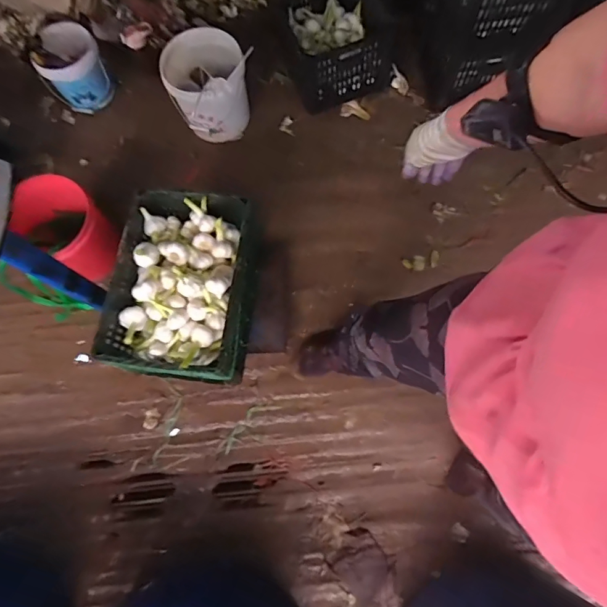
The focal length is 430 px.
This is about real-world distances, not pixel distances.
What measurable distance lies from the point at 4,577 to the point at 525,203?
1.747 m

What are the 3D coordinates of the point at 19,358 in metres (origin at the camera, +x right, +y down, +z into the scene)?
(-0.808, 0.157, 1.216)

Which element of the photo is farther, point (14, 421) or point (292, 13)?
point (292, 13)

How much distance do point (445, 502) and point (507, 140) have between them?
99.2 cm

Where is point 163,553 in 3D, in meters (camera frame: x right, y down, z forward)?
(-0.361, 0.641, 1.099)

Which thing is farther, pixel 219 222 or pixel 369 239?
pixel 369 239

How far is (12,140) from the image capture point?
4.595 feet

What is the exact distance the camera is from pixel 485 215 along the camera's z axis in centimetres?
126.6

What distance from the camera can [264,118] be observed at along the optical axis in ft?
4.566

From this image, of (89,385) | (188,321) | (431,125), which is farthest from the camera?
(89,385)

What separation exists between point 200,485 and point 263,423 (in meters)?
0.229

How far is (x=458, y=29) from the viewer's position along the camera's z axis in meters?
1.160

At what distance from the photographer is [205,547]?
1110 mm

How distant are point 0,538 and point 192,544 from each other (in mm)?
497

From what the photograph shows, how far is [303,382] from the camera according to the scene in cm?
118.1

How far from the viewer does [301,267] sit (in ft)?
4.102

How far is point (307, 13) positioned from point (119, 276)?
107.1 cm

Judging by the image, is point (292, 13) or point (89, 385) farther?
point (292, 13)

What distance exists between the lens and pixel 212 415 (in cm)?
117.8

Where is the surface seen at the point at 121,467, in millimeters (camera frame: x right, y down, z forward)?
(-493, 445, 1157)

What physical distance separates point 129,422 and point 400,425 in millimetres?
740

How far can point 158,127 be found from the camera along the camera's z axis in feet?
4.582

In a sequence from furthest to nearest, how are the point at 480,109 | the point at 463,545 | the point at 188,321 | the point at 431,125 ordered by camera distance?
the point at 463,545 > the point at 188,321 > the point at 431,125 > the point at 480,109
